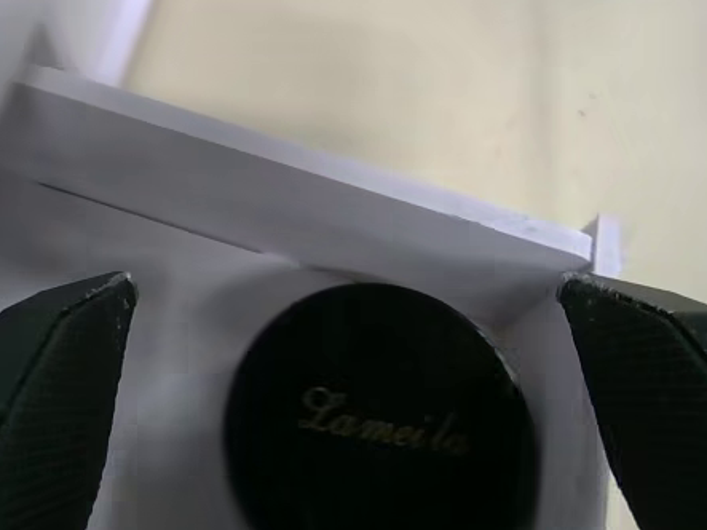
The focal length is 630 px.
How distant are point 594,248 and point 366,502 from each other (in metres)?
0.062

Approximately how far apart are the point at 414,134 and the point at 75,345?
5.58 inches

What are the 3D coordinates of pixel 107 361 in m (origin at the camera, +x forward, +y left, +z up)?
(0.081, 0.033, -0.013)

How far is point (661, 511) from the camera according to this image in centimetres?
7.3

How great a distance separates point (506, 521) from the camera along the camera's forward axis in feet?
0.343

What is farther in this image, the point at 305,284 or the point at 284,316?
the point at 305,284

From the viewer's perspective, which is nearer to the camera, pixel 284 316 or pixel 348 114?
pixel 284 316

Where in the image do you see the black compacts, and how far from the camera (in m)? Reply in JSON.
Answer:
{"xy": [379, 462], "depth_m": 0.087}

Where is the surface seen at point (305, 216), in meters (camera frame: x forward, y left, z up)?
(0.124, 0.010, 0.010)

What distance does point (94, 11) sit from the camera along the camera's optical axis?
14.7 centimetres

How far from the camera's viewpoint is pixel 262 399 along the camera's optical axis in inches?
3.49

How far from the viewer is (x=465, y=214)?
11.5cm

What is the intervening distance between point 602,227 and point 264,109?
109 millimetres

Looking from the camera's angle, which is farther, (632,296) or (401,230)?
(401,230)

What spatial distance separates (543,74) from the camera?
0.210 metres

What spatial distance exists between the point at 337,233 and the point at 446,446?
0.051 m

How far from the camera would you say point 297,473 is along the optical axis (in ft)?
0.279

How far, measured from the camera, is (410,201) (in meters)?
0.113
